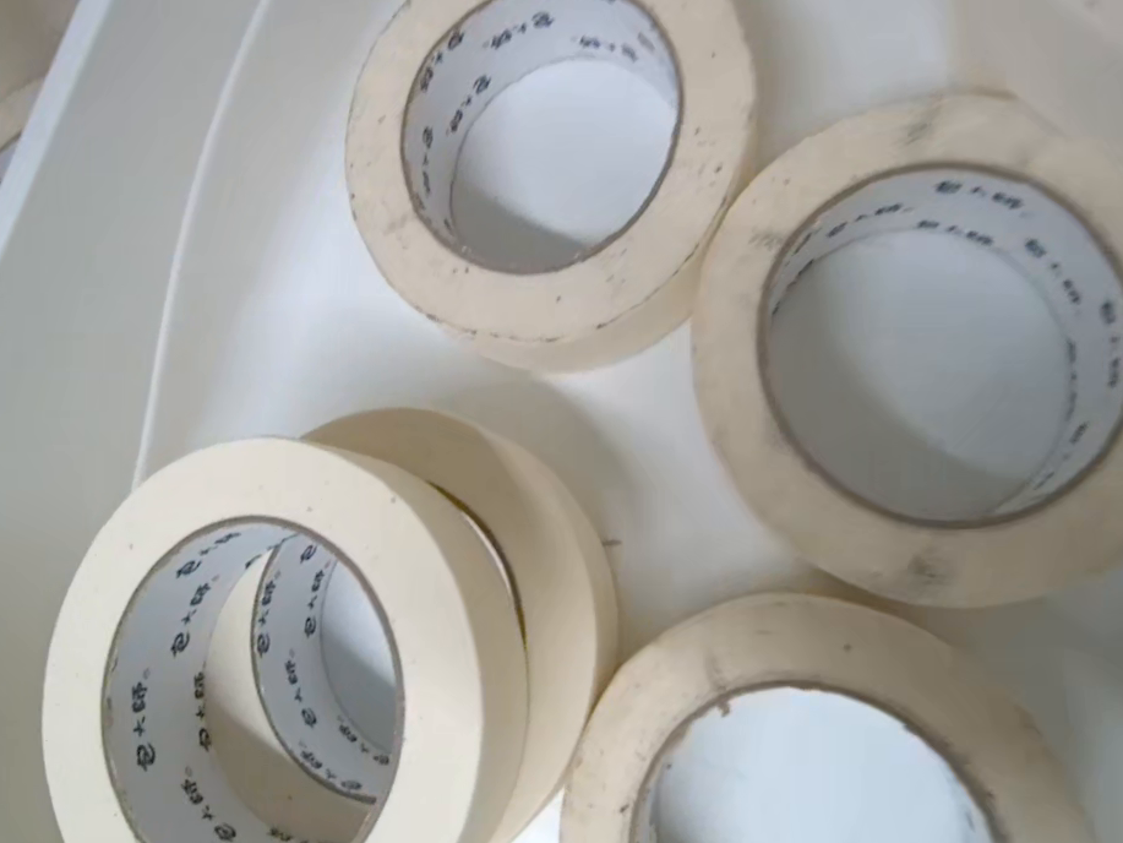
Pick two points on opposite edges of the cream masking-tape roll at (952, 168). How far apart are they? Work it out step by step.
True span ≈ 10.7 cm
Opposite edges: (841, 577), (1067, 138)
Span in the image = √((1067 − 841)² + (577 − 138)²) = 494 px
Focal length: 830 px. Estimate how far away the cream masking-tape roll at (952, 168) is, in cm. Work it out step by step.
Depth = focal length × true span ÷ span in the image = 830 × 10.7 ÷ 494 = 18.0 cm
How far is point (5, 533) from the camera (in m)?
0.229
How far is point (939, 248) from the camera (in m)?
0.227
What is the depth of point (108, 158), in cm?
22.2
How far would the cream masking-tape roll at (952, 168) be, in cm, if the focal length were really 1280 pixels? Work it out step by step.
Depth = focal length × true span ÷ span in the image = 1280 × 10.7 ÷ 494 = 27.7 cm
